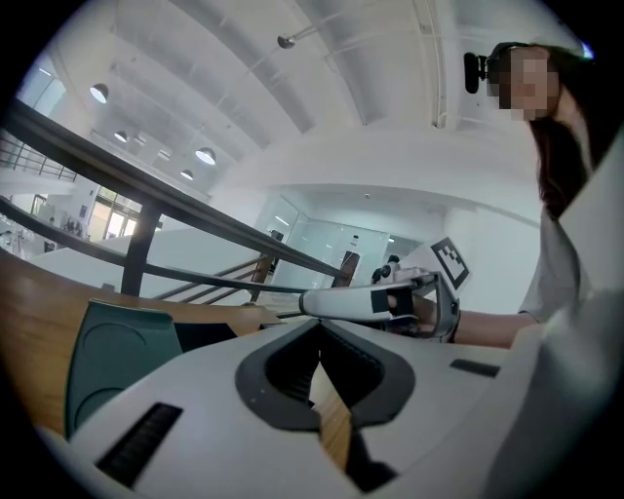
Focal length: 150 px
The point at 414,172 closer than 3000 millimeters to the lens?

yes

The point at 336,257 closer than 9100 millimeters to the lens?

yes

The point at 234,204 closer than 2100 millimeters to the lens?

no

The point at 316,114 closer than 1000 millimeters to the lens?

no

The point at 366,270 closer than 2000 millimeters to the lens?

no

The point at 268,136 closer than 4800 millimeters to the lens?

yes

